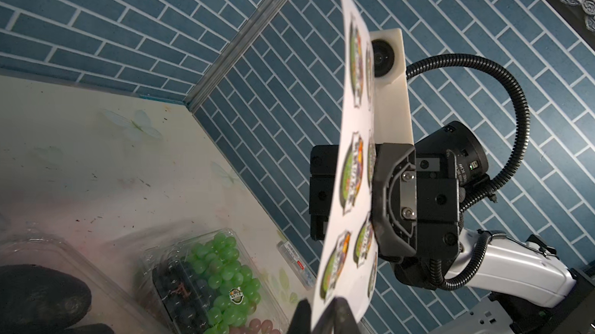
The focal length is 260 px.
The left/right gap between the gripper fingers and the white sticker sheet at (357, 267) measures 1.5 cm right.
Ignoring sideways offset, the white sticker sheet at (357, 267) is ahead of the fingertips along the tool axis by 1.4 cm.
